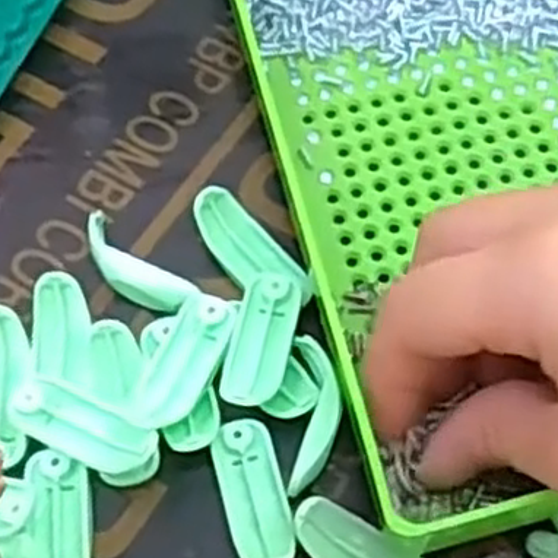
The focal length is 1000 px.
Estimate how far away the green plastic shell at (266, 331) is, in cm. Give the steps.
Edge pixels: (279, 273), (243, 406)
True span ≈ 3.6 cm
Span in the image = √((279 − 243)² + (406 − 273)²) = 138 px
Depth = focal length × true span / span in the image = 1000 × 3.6 / 138 = 26.1 cm
